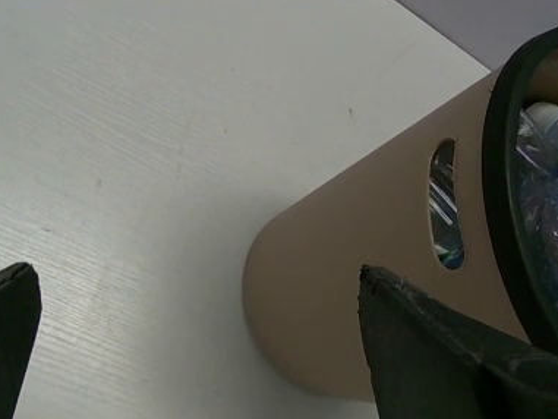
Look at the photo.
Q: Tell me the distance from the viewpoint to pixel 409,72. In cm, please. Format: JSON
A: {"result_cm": 62.0}
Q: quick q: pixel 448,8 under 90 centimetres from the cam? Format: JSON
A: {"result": true}
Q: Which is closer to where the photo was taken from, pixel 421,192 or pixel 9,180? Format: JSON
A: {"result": "pixel 421,192"}
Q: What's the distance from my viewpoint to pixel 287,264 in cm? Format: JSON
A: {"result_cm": 39.2}
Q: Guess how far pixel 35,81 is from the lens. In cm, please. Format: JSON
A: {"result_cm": 40.2}
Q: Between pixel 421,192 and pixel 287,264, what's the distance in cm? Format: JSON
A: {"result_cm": 13.4}
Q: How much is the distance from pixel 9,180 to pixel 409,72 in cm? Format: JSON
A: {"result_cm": 42.1}
